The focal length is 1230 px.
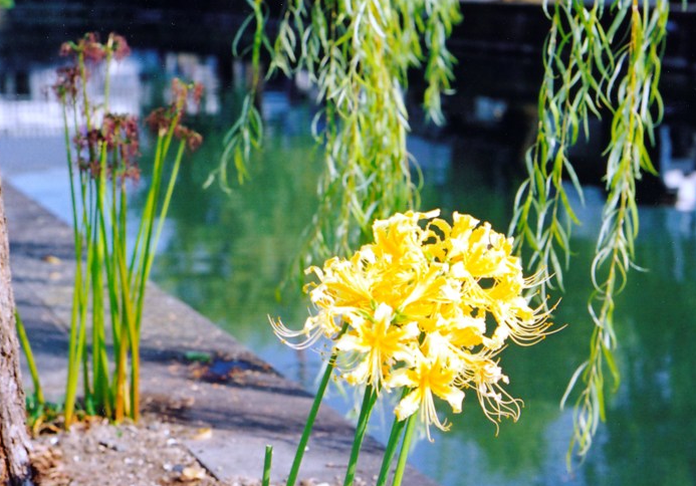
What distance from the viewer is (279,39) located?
11.9 feet

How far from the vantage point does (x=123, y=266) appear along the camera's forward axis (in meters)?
3.56

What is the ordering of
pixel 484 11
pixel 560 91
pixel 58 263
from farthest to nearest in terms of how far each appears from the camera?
pixel 484 11 > pixel 58 263 > pixel 560 91

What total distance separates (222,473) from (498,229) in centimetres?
443

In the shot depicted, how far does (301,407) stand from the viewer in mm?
4239

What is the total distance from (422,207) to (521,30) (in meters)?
11.7

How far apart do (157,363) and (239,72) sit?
15.0 meters

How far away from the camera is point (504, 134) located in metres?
12.3

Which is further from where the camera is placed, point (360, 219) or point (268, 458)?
point (360, 219)

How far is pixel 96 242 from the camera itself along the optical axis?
11.5 ft

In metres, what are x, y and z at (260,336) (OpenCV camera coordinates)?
(-0.40, 0.43, 5.67)

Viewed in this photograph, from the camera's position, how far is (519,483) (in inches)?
162

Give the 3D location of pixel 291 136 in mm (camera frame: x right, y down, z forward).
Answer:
(-555, -1055, 12086)

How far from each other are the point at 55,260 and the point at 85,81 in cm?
304

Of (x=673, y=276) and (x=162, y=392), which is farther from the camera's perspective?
(x=673, y=276)

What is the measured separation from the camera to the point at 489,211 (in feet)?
27.4

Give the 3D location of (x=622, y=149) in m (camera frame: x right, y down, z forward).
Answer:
(0.64, -0.22, 2.85)

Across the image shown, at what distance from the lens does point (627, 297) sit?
6.40 m

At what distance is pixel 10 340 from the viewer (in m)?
2.83

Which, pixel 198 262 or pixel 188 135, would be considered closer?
pixel 188 135

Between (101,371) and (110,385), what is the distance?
13cm

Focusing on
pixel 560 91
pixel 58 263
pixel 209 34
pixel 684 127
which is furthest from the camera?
pixel 209 34

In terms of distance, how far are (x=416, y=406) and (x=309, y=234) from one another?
2.64 meters
